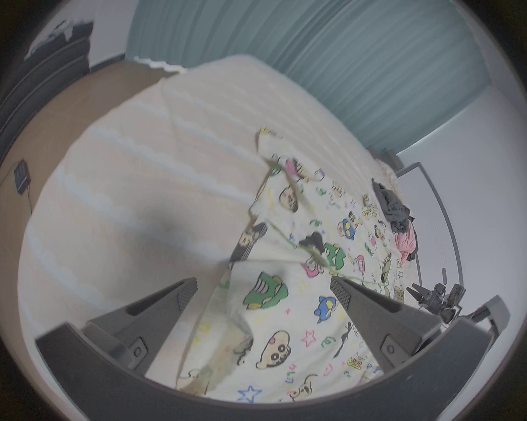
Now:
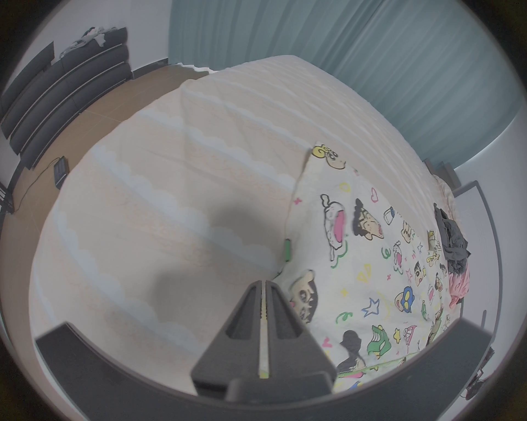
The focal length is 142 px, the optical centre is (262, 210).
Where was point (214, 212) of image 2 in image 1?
[199, 165]
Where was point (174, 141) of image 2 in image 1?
[165, 124]
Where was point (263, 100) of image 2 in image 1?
[223, 97]
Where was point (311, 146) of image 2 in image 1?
[258, 129]
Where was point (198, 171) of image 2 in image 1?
[185, 142]
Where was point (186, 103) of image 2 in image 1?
[166, 98]
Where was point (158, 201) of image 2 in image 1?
[161, 159]
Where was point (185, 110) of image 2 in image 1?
[168, 103]
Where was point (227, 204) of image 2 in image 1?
[207, 161]
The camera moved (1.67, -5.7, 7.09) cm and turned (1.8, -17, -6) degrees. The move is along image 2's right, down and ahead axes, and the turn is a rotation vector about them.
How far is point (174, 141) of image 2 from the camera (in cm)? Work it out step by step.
Match in image 1: (165, 124)
Lens distortion: too large to triangulate
Depth ≈ 12.0 cm
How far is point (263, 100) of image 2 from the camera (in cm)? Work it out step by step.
Match in image 1: (223, 97)
Lens distortion: too large to triangulate
Depth ≈ 19.5 cm
